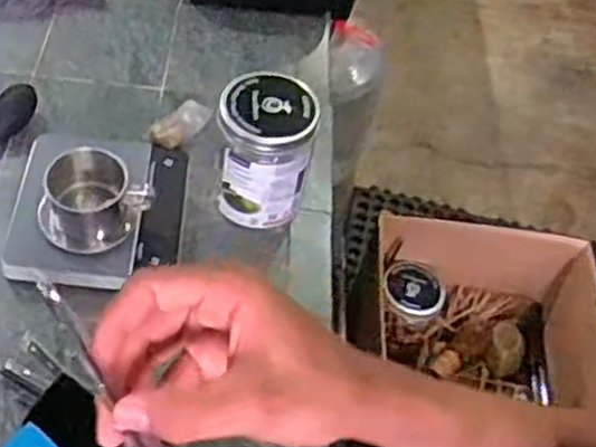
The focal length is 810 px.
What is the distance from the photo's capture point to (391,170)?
2.206 metres

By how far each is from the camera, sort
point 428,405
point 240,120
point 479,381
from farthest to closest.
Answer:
1. point 479,381
2. point 240,120
3. point 428,405

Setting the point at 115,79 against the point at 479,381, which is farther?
the point at 479,381

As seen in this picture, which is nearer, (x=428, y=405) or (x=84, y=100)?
(x=428, y=405)

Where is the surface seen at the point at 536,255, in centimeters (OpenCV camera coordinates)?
(33.8, 4.1, 126.6)

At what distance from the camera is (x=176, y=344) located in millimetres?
417

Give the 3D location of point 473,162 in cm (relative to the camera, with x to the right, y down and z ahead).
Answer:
(47.9, -17.9, 237.9)

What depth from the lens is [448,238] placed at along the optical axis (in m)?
1.247

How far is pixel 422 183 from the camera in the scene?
7.341 feet

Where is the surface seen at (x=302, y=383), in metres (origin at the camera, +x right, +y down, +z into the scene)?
(0.000, 0.072, 0.383)

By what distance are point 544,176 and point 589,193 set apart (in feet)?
0.416

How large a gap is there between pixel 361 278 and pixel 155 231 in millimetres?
534

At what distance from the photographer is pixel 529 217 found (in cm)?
233.5

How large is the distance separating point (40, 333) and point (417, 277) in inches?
28.36

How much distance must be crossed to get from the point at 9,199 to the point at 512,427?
0.529 metres

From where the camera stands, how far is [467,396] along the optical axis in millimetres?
453

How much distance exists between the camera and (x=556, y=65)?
9.144 ft

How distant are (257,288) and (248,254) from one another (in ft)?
1.378

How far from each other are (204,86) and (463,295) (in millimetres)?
637

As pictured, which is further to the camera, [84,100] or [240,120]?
[84,100]

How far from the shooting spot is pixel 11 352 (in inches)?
26.70

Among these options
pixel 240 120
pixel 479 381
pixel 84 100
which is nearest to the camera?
pixel 240 120

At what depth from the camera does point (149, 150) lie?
0.795 metres
